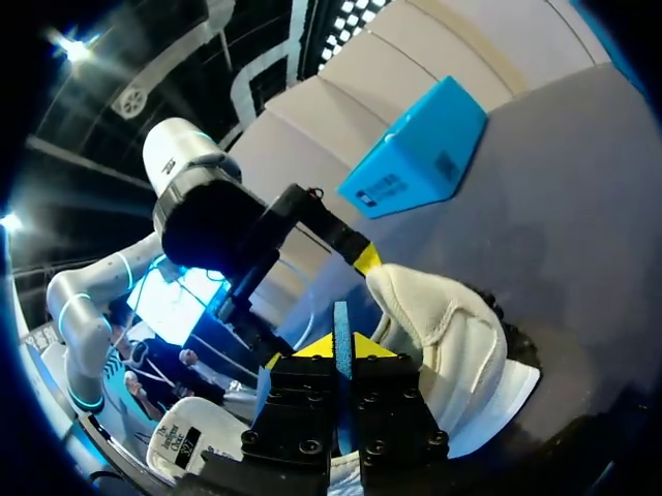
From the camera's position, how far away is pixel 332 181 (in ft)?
5.806

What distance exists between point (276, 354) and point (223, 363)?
2.120m

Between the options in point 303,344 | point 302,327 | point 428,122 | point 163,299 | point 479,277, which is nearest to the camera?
point 479,277

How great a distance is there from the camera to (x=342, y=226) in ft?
0.505

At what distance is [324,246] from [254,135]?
1184mm

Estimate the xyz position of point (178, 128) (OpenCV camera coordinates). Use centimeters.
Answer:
(-21.4, -16.1, 18.1)

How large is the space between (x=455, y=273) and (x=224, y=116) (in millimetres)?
5993

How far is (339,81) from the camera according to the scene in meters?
1.753

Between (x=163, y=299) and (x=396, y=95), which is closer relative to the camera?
(x=163, y=299)

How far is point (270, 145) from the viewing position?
1.624 meters

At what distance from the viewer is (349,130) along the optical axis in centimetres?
177.7

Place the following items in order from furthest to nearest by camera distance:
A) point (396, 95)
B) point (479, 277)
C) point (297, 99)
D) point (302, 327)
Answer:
point (396, 95) → point (297, 99) → point (302, 327) → point (479, 277)

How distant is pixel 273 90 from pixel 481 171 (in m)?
6.026

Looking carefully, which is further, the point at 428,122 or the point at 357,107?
the point at 357,107

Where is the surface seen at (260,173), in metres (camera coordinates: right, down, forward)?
(-0.737, -0.699, 1.682)

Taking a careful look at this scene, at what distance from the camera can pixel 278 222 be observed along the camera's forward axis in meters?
0.155

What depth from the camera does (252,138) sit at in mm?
1589

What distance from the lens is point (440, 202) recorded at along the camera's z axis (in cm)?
35.4

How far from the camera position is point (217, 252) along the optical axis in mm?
140

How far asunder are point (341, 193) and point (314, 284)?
0.329 meters

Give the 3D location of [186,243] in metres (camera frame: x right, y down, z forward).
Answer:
(-0.101, -0.007, 0.112)

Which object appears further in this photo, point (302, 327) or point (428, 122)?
point (302, 327)

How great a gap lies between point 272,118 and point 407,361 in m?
2.037
